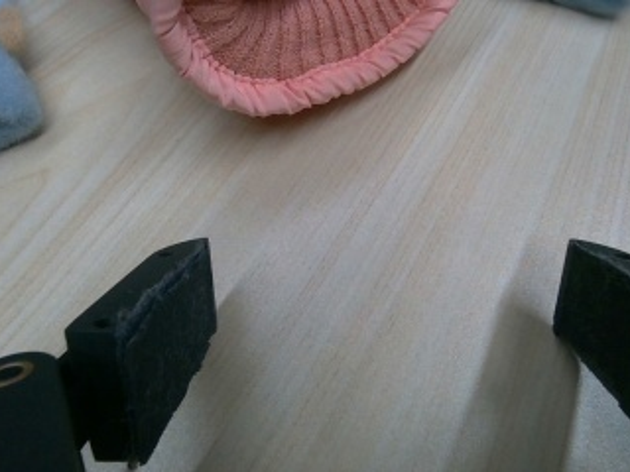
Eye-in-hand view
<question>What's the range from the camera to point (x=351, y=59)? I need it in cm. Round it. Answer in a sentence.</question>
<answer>The depth is 12 cm.</answer>
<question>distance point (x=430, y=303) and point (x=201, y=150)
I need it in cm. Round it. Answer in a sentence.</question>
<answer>That's roughly 8 cm.</answer>
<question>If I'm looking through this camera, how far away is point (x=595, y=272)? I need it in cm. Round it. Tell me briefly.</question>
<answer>Looks like 7 cm.</answer>
